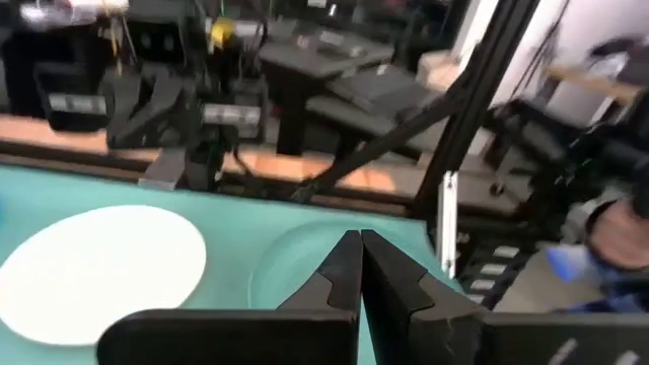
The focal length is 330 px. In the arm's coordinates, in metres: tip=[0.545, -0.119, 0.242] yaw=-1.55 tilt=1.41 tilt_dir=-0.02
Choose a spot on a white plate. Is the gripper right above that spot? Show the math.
White plate: pixel (101, 269)
Going straight down, the gripper lands: below the image
Offset right in the image ≈ -0.208 m
Offset up in the image ≈ 0.175 m
Image right, in the arm's axes = (cos(yaw), sin(yaw)) = (cos(-1.55), sin(-1.55)) = (0.021, -1.000)
Image up, in the arm's axes = (-sin(yaw), cos(yaw)) = (1.000, 0.021)
Move = offset right · image right + offset up · image up = -0.208 · (0.021, -1.000) + 0.175 · (1.000, 0.021) = (0.171, 0.212) m
Goal = tip + move = (0.545, -0.119) + (0.171, 0.212) = (0.716, 0.093) m
Distance to move = √(0.171² + 0.212²) = 0.272 m
Lined up (within 0.02 m)? 0.272 ≥ 0.02, so no
